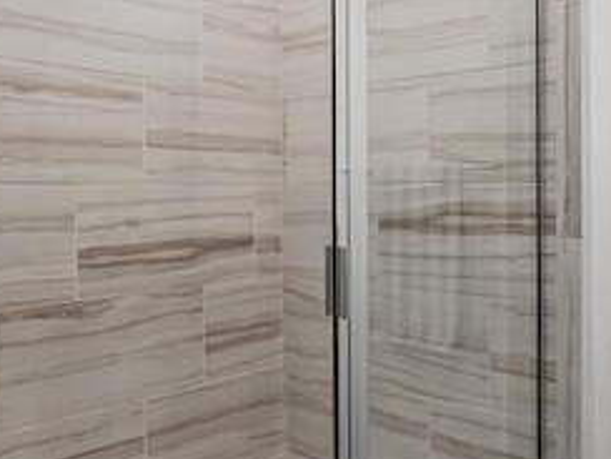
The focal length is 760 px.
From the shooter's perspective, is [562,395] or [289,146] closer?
[289,146]

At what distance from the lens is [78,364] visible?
1.61 meters

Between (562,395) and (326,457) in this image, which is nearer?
(326,457)

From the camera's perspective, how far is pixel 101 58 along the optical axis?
4.80ft

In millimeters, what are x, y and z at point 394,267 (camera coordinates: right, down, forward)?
(169, 69, 1415)

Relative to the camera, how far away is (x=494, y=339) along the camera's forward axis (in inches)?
64.1

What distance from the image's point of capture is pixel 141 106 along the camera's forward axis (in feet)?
4.93

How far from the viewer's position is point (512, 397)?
1.67 m

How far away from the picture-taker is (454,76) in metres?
1.51

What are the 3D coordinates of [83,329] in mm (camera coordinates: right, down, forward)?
(-429, 195, 1592)

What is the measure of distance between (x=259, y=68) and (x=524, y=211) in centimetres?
68

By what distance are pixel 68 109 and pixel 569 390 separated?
47.5 inches

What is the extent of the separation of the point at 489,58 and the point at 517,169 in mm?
251

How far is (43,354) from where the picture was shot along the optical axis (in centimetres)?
157

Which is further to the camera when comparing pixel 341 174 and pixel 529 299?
pixel 529 299

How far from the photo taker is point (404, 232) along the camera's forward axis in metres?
1.43

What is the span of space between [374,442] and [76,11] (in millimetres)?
939

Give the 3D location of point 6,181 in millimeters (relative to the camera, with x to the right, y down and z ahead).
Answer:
(-520, -87, 1425)

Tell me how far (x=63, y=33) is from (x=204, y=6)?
256 mm

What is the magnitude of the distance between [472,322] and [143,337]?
0.67 m

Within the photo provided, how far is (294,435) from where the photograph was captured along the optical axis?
1477 mm
